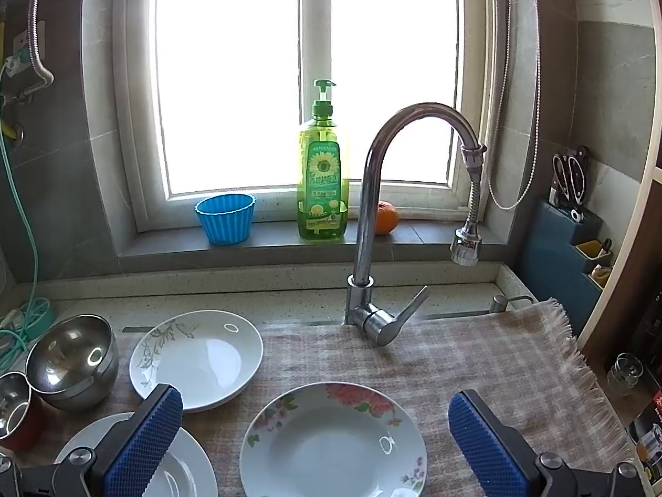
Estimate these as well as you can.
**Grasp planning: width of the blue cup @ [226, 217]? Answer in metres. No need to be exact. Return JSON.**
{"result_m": 0.10}

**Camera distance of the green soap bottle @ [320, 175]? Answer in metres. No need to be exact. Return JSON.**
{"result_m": 0.51}

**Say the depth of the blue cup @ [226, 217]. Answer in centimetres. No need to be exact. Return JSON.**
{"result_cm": 54}

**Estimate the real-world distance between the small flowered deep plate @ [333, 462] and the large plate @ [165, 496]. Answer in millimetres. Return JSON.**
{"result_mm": 179}

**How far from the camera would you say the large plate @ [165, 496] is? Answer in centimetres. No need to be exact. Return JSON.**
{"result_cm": 26}

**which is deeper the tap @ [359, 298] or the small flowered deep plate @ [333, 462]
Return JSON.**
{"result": "tap"}

